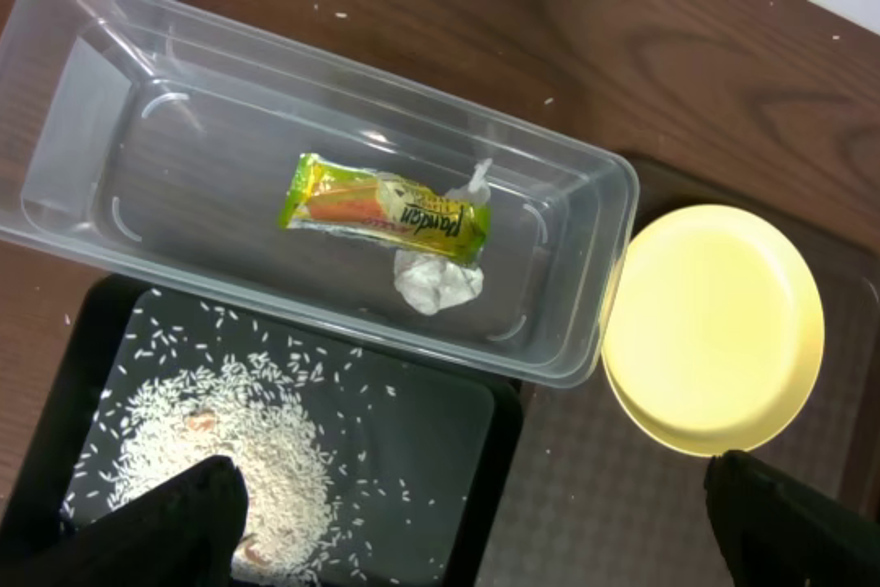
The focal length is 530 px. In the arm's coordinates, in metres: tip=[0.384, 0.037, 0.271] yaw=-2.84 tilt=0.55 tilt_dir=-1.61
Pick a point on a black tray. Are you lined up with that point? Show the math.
Black tray: at (437, 434)
Spot straight below the gripper: (388, 367)
Gap right in the image: about 0.034 m
Gap up in the image: about -0.047 m
Image right, in the arm's axes = (cos(yaw), sin(yaw)) = (cos(-2.84), sin(-2.84)) = (-0.955, -0.297)
Image up, in the arm's axes = (-sin(yaw), cos(yaw)) = (0.297, -0.955)
Move = gap right * image right + gap up * image up = 0.034 * (-0.955, -0.297) + (-0.047) * (0.297, -0.955) = (-0.046, 0.035) m
Target = tip + move = (0.384, 0.037) + (-0.046, 0.035) = (0.338, 0.072) m
Length of the move = sqrt((-0.046)^2 + 0.035^2) = 0.058 m
Lined up (within 0.02 m)? 0.058 >= 0.02, so no
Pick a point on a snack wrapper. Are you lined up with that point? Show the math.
Snack wrapper: at (346, 201)
Spot straight below the gripper: (388, 367)
Gap right in the image: about -0.030 m
Gap up in the image: about 0.108 m
Image right, in the arm's axes = (cos(yaw), sin(yaw)) = (cos(-2.84), sin(-2.84)) = (-0.955, -0.297)
Image up, in the arm's axes = (-sin(yaw), cos(yaw)) = (0.297, -0.955)
Move = gap right * image right + gap up * image up = -0.030 * (-0.955, -0.297) + 0.108 * (0.297, -0.955) = (0.061, -0.094) m
Target = tip + move = (0.384, 0.037) + (0.061, -0.094) = (0.445, -0.057) m
Length of the move = sqrt(0.061^2 + (-0.094)^2) = 0.112 m
Lined up (within 0.02 m)? 0.112 >= 0.02, so no
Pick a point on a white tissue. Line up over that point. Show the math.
White tissue: at (437, 284)
Spot straight below the gripper: (388, 367)
Gap right in the image: about 0.029 m
Gap up in the image: about 0.056 m
Image right, in the arm's axes = (cos(yaw), sin(yaw)) = (cos(-2.84), sin(-2.84)) = (-0.955, -0.297)
Image up, in the arm's axes = (-sin(yaw), cos(yaw)) = (0.297, -0.955)
Move = gap right * image right + gap up * image up = 0.029 * (-0.955, -0.297) + 0.056 * (0.297, -0.955) = (-0.011, -0.062) m
Target = tip + move = (0.384, 0.037) + (-0.011, -0.062) = (0.373, -0.025) m
Length of the move = sqrt((-0.011)^2 + (-0.062)^2) = 0.063 m
Lined up to begin with (within 0.02 m)? 0.063 >= 0.02, so no
